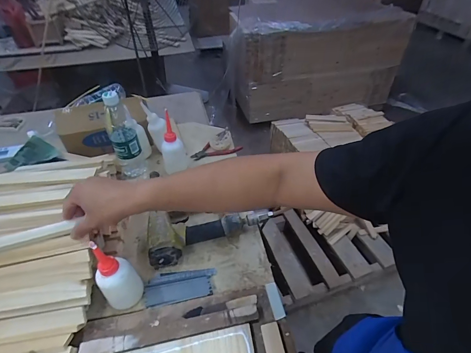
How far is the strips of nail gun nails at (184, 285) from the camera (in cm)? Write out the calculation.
Edges: (143, 293), (211, 282)
Actual size ≈ 12.8 cm
Size in the image = √((211 − 143)² + (293 − 282)²) = 69 px
Focal length ≈ 280 px
Depth = focal length × actual size ÷ size in the image = 280 × 12.8 ÷ 69 = 51.9 cm
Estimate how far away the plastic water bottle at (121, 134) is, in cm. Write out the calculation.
Edges: (106, 91), (138, 176)
Actual size ≈ 22.8 cm
Size in the image = √((138 − 106)² + (176 − 91)²) = 91 px
Depth = focal length × actual size ÷ size in the image = 280 × 22.8 ÷ 91 = 70.2 cm
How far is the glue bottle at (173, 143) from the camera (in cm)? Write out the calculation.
Edges: (165, 109), (178, 171)
Actual size ≈ 16.4 cm
Size in the image = √((178 − 165)² + (171 − 109)²) = 63 px
Depth = focal length × actual size ÷ size in the image = 280 × 16.4 ÷ 63 = 72.9 cm
